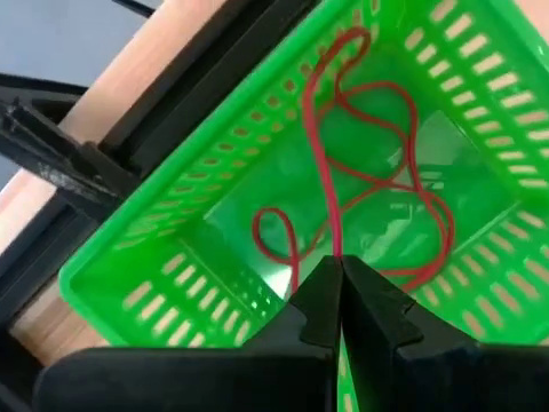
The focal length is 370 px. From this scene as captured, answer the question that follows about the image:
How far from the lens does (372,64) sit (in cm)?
14.3

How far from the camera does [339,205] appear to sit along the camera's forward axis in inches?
6.20

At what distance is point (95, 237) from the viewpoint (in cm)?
11.8

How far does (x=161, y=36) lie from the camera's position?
0.15 meters

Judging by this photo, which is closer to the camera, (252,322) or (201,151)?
(201,151)

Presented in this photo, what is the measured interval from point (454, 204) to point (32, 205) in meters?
0.19

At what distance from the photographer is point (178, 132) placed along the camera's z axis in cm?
14.8

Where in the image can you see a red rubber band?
(365, 126)

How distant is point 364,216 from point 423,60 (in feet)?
0.21

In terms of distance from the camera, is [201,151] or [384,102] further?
[384,102]

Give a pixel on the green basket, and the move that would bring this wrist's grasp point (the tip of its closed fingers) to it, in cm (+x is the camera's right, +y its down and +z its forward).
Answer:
(512, 103), offset (5.2, -5.1, -0.2)

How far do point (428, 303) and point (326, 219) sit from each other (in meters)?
0.06

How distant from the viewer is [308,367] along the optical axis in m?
0.04

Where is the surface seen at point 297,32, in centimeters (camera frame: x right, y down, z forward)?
(0.6, -4.5, 9.6)

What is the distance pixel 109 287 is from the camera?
132 mm

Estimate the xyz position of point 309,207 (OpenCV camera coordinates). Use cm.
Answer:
(1.5, 0.1, 16.0)

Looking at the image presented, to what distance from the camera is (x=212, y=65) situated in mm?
142

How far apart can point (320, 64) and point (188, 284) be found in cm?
10.3
